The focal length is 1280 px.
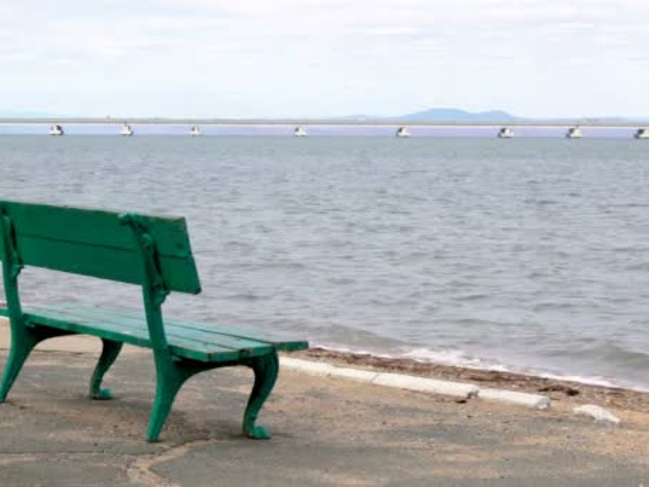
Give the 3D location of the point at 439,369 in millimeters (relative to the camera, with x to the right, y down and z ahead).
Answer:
(914, 1006, 10256)

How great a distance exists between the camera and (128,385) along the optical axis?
749 cm

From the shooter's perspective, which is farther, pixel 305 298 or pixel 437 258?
pixel 437 258

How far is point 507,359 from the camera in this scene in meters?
12.1

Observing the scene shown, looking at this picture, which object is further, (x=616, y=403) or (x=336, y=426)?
(x=616, y=403)

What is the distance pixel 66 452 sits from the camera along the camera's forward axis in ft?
18.1

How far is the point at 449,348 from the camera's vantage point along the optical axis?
502 inches

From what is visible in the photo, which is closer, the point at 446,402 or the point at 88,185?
the point at 446,402

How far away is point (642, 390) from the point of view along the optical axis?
10322mm

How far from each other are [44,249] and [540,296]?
12109mm

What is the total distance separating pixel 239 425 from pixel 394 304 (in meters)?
10.0

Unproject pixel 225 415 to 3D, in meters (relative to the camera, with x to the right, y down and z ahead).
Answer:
(-0.52, 0.90, 6.70)

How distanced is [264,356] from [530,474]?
4.19 feet

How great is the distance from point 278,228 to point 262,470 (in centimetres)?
2618

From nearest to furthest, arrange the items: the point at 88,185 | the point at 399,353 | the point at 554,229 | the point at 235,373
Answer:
the point at 235,373 → the point at 399,353 → the point at 554,229 → the point at 88,185

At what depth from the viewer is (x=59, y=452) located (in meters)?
5.50

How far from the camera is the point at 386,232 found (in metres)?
30.4

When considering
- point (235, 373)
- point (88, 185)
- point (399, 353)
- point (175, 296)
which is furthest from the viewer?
point (88, 185)

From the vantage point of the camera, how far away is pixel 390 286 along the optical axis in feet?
61.1

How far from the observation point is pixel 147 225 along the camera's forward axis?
17.7 ft

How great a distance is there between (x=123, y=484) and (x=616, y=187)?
57.0 meters

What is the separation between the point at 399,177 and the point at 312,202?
28.4m

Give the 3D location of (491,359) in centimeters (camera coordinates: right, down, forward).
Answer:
(156, 109, 1204)
